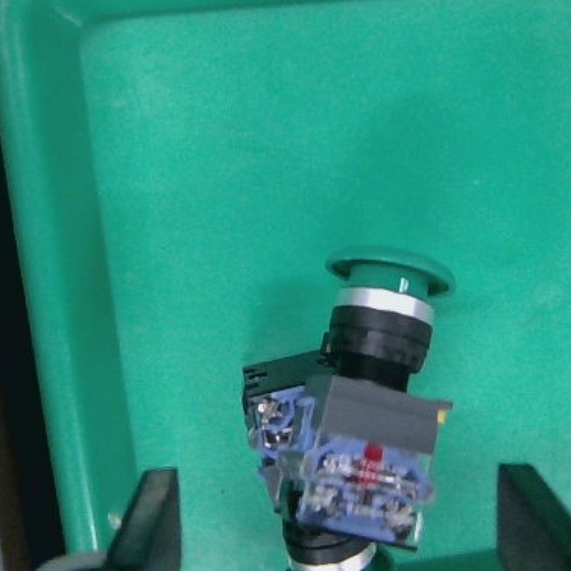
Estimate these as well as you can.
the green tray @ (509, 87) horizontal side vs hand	right
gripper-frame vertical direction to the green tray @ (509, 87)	up
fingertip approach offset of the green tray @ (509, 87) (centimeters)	8.6
